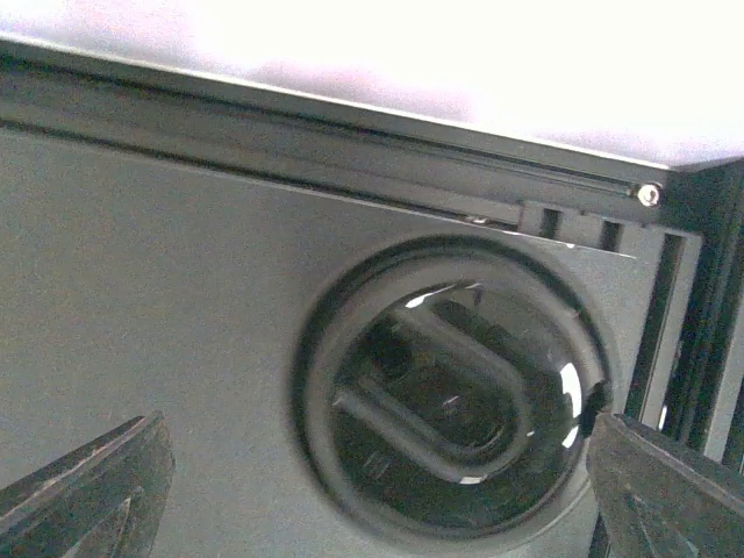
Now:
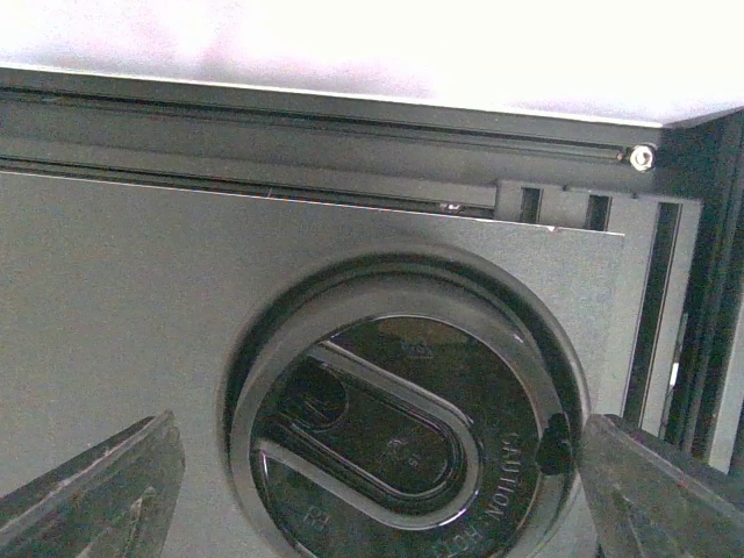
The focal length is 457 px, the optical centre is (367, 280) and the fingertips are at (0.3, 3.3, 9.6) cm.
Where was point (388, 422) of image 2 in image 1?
[448, 383]
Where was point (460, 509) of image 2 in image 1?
[505, 466]
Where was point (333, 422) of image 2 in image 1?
[399, 379]
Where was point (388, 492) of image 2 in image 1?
[442, 446]
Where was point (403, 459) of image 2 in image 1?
[459, 417]
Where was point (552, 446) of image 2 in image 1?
[591, 412]
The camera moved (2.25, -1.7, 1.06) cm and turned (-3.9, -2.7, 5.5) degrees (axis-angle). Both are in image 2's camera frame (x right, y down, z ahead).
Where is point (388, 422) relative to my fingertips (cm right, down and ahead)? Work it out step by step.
In image 1: (448, 383)
Lens distortion: small
Corrected for the turn = (448, 383) rotated by (3.9, 2.7, -5.5) degrees = (477, 342)
Shift in x = 477 - 388 = 89 px
Pixels from centre = 477 - 367 = 110 px
Depth = (focal length * move right - pixels from centre * move ahead) / shift = (457 * 2.25 - 110 * 1.06) / 89 = (1028.25 - 116.6) / 89 = 911.65 / 89 = 10.2 cm
Right of the camera = (x - centre x) * depth / focal length = (388 - 367) * 10.2 / 457 = 0.5 cm
Down from the camera = (y - centre y) * depth / focal length = (422 - 280) * 10.2 / 457 = 3.2 cm
From the fingertips = (right, down, depth) - fingertips = (0.5, 3.2, 10.2) - (0.3, 3.3, 9.6) = (0.2, -0.1, 0.6) cm
Between the fingers? maybe
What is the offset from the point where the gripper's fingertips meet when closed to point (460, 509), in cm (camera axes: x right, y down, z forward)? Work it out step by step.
In image 1: (505, 466)
Lens distortion: small
Corrected for the turn = (505, 466) rotated by (3.9, 2.7, -5.5) degrees = (541, 419)
Shift in y = 419 - 509 = -90 px
Pixels from centre = 419 - 280 = 139 px
Depth = (focal length * move down - pixels from centre * move ahead) / shift = (457 * (-1.7) - 139 * 1.06) / (-90) = (-776.9 - 147.34) / (-90) = -924.24 / (-90) = 10.3 cm
Right of the camera = (x - centre x) * depth / focal length = (460 - 367) * 10.3 / 457 = 2.1 cm
Down from the camera = (y - centre y) * depth / focal length = (509 - 280) * 10.3 / 457 = 5.2 cm
From the fingertips = (right, down, depth) - fingertips = (2.1, 5.2, 10.3) - (0.3, 3.3, 9.6) = (1.8, 1.9, 0.7) cm
Between the fingers? no
